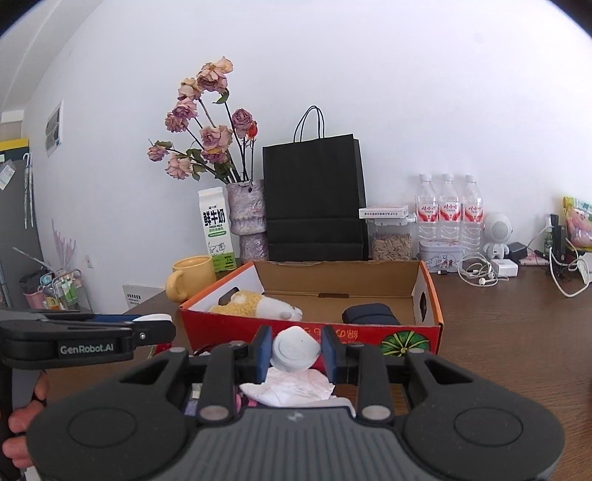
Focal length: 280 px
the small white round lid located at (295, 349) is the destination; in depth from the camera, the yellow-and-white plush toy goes closer
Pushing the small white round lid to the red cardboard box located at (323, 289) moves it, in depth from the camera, farther
